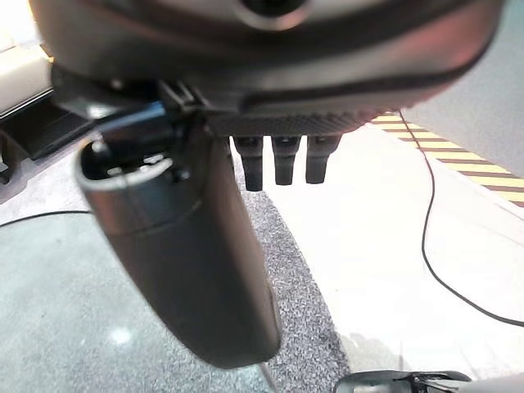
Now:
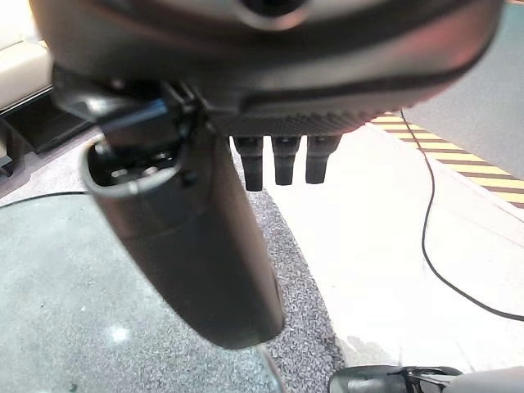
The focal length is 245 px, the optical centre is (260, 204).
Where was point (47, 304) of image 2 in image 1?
[48, 313]
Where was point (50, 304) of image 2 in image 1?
[50, 314]
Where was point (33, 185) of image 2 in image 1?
[30, 192]
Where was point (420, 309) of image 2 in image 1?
[423, 312]
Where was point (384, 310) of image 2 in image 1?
[387, 314]
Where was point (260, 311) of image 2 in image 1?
moved
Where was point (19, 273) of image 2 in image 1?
[18, 283]
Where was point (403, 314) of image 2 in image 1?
[406, 317]
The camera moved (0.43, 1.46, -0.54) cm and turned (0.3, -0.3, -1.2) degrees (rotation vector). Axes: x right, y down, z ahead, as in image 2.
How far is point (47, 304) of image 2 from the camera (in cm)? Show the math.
In image 1: (48, 313)
Lens distortion: small
With the camera's turn undone = (48, 313) rotated by (-0.3, 0.3, 1.2) degrees = (48, 310)
Disparity in y = 310 - 304 = 6 px, too small to triangulate
Estimated depth ≈ 57.5 cm
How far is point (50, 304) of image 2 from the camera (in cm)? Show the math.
In image 1: (50, 314)
Lens distortion: small
With the camera's turn undone = (50, 314) rotated by (-0.3, 0.3, 1.2) degrees = (49, 311)
Disparity in y = 311 - 304 = 7 px, too small to triangulate
Estimated depth ≈ 57.6 cm
